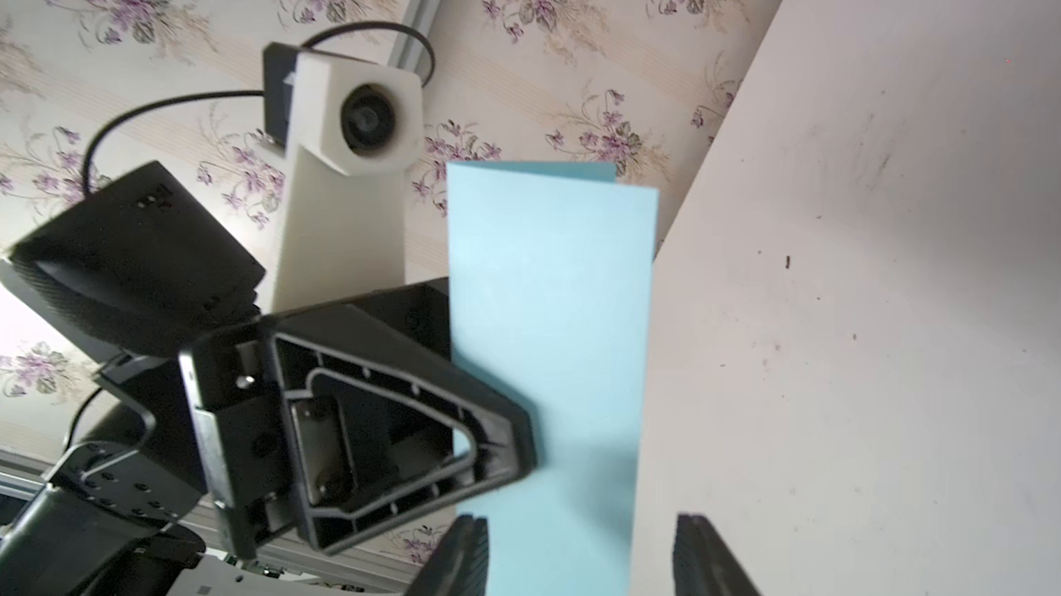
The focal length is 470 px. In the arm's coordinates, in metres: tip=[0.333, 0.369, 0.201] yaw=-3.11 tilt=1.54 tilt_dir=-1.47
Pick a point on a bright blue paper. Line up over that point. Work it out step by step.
Bright blue paper: at (550, 238)
Spot straight below the gripper: below the picture
Gap right in the picture: about 0.036 m
Gap up in the picture: about 0.039 m
Picture right, in the arm's axes = (cos(yaw), sin(yaw)) = (cos(-3.11), sin(-3.11)) = (-1.000, -0.032)
Picture up, in the arm's axes = (-sin(yaw), cos(yaw)) = (0.032, -1.000)
Move = gap right * picture right + gap up * picture up = 0.036 * (-1.000, -0.032) + 0.039 * (0.032, -1.000) = (-0.035, -0.040) m
New position = tip + move = (0.333, 0.369) + (-0.035, -0.040) = (0.298, 0.329) m
Length of the move = sqrt((-0.035)^2 + (-0.040)^2) = 0.053 m
Lined up before the move (within 0.02 m)? 0.053 >= 0.02, so no
